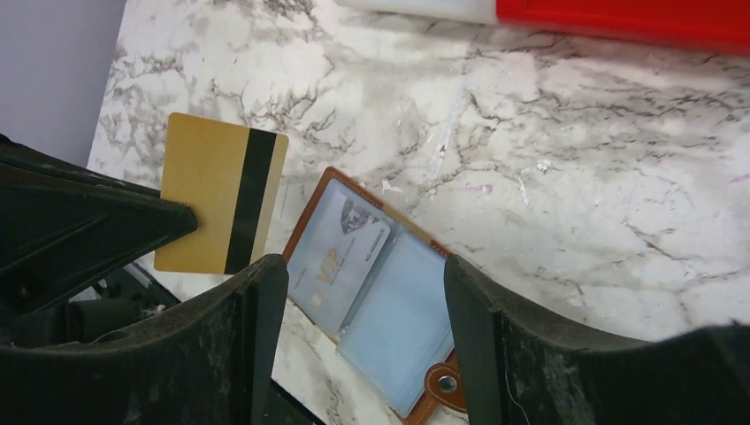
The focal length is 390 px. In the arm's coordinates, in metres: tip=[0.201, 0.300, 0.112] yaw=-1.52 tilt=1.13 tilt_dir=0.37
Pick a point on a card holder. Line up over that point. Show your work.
Card holder: at (365, 260)
Where the gripper would land: (458, 267)
Offset right in the picture ≈ -0.059 m
Offset up in the picture ≈ 0.005 m
Picture right, in the arm's axes = (cos(yaw), sin(yaw)) = (cos(-1.52), sin(-1.52)) = (0.051, -0.999)
Picture up, in the arm's axes = (-sin(yaw), cos(yaw)) = (0.999, 0.051)
Move = offset right × picture right + offset up × picture up = -0.059 × (0.051, -0.999) + 0.005 × (0.999, 0.051) = (0.002, 0.059) m
Goal = tip + move = (0.201, 0.300) + (0.002, 0.059) = (0.203, 0.359) m
Length of the move = √(0.002² + 0.059²) = 0.059 m
Lined up before moving (within 0.02 m)? 0.059 ≥ 0.02, so no
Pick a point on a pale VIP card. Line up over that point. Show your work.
Pale VIP card: at (350, 232)
Where the gripper would land: (458, 267)
Offset right in the picture ≈ -0.071 m
Offset up in the picture ≈ 0.025 m
Picture right, in the arm's axes = (cos(yaw), sin(yaw)) = (cos(-1.52), sin(-1.52)) = (0.051, -0.999)
Picture up, in the arm's axes = (-sin(yaw), cos(yaw)) = (0.999, 0.051)
Move = offset right × picture right + offset up × picture up = -0.071 × (0.051, -0.999) + 0.025 × (0.999, 0.051) = (0.021, 0.072) m
Goal = tip + move = (0.201, 0.300) + (0.021, 0.072) = (0.222, 0.372) m
Length of the move = √(0.021² + 0.072²) = 0.075 m
Lined up before moving (within 0.02 m)? 0.075 ≥ 0.02, so no
